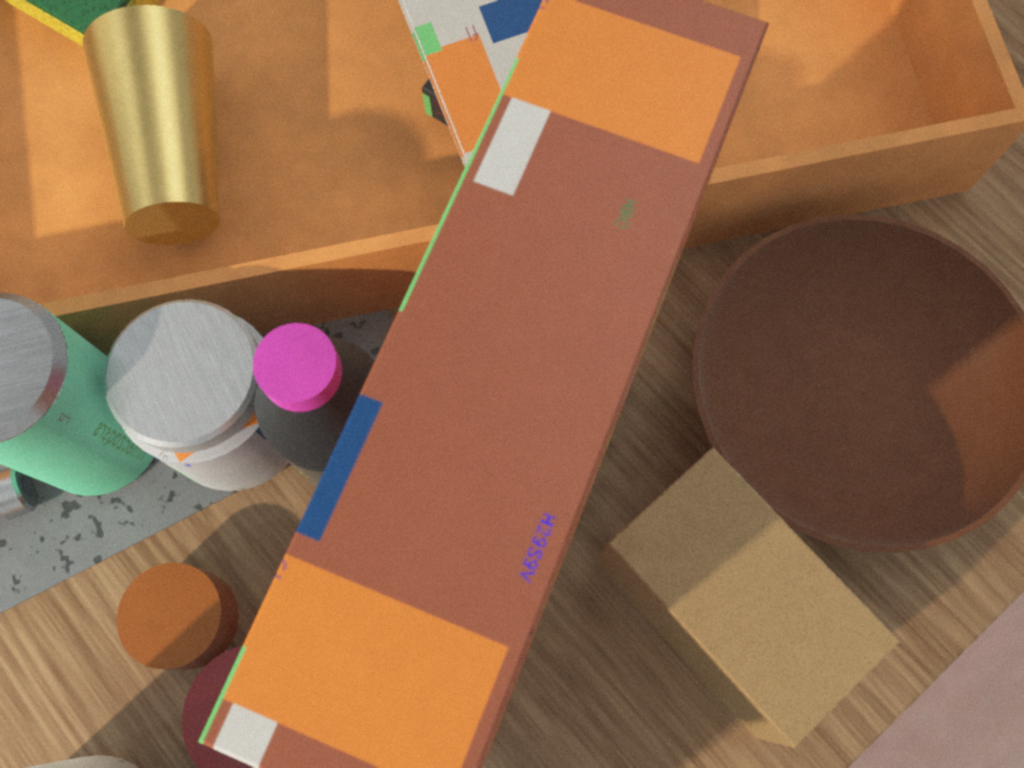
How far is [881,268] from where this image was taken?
1.728 feet

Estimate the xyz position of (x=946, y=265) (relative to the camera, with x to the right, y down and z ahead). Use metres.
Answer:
(0.221, -0.060, 0.512)

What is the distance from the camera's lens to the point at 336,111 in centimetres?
57.3

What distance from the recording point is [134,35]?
512mm

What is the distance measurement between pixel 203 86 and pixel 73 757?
1.120ft

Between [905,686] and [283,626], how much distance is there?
1.256 ft

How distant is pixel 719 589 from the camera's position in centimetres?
43.1

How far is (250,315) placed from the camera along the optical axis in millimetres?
510

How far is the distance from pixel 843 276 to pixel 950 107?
114mm

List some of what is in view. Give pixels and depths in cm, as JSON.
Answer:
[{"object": "jar", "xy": [192, 393], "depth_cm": 43.1}, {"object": "cup", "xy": [157, 120], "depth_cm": 50.4}]

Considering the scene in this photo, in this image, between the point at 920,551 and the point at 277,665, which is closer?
the point at 277,665

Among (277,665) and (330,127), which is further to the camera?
(330,127)

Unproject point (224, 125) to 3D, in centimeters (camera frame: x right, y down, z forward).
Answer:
(-16.3, -14.7, 57.1)

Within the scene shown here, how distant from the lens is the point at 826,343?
53.3 centimetres

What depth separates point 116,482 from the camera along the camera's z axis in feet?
1.644

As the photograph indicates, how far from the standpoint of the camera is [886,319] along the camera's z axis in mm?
533

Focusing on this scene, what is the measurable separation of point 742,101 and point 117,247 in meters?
0.359

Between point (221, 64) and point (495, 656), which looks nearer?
point (495, 656)
